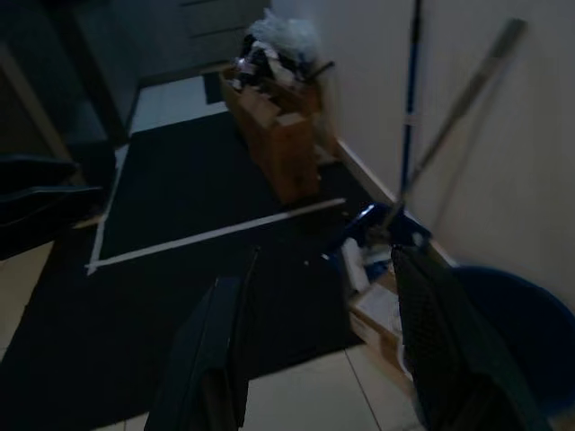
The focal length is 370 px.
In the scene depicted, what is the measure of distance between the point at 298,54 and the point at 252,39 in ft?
0.825

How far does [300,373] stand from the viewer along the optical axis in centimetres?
91.4

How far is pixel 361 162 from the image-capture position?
4.772ft

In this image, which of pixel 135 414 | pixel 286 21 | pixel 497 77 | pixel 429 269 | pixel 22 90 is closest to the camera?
pixel 429 269

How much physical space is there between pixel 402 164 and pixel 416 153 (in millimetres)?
48

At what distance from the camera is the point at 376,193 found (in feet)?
4.449

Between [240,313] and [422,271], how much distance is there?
0.046 metres

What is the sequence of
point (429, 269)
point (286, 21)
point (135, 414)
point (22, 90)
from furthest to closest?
point (286, 21)
point (22, 90)
point (135, 414)
point (429, 269)

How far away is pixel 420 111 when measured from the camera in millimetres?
947

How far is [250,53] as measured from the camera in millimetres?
1654

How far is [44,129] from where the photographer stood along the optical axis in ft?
4.398

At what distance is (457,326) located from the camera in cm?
7.6

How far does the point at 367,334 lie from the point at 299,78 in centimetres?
113.1

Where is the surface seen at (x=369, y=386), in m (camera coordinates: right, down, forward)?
(0.198, 0.415, 0.867)

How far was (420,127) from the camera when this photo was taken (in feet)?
3.181

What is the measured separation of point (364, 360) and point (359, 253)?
30.2 cm

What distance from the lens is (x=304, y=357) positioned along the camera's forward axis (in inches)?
37.14

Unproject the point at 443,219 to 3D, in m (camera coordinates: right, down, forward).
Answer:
(0.424, 0.020, 0.987)

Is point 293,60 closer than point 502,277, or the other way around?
point 502,277

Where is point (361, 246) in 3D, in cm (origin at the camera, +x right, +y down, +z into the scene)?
(25.3, 11.6, 123.5)

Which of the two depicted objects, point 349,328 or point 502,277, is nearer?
point 502,277

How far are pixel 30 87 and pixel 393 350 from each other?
142.4cm

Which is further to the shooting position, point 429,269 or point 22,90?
point 22,90
